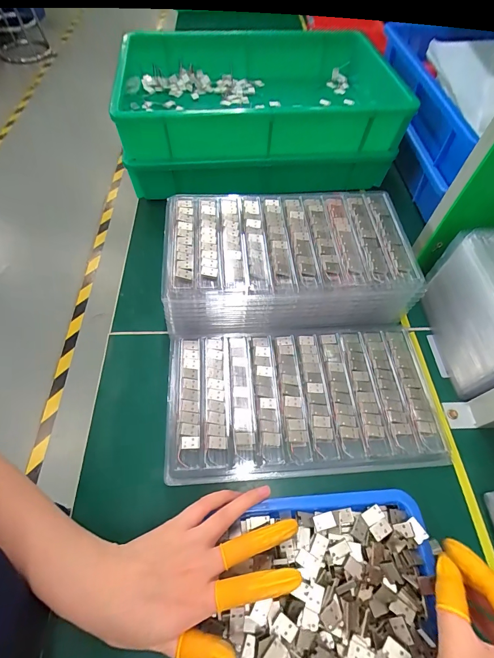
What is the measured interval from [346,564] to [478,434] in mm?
210

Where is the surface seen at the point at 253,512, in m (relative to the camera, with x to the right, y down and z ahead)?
(0.006, 0.171, 0.302)

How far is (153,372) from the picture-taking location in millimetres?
410

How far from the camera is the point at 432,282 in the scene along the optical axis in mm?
436

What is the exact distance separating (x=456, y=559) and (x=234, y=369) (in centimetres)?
25.2

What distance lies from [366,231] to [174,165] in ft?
0.996

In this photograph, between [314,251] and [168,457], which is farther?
[314,251]

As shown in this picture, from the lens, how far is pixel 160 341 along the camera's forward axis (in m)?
0.423

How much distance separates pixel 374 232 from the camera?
1.317ft

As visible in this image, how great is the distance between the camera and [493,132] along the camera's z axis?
329 millimetres

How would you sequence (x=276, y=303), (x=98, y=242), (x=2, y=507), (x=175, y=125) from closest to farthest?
(x=2, y=507), (x=276, y=303), (x=175, y=125), (x=98, y=242)

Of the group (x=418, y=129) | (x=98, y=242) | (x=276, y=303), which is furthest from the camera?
(x=98, y=242)

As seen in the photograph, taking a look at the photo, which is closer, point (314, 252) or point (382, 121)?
point (314, 252)

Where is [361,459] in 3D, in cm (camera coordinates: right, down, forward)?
(11.8, 13.4, 33.4)

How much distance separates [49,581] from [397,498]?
299 millimetres

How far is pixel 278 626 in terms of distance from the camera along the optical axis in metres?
0.255

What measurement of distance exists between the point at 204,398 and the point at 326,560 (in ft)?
0.614

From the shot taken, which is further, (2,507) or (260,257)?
(260,257)

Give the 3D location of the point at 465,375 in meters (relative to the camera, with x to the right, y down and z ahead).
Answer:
(0.261, 0.056, 0.388)

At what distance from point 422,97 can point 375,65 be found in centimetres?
14.2

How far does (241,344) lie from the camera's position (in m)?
0.393

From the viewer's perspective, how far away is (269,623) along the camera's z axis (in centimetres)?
25.5

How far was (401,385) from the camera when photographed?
37.3 cm
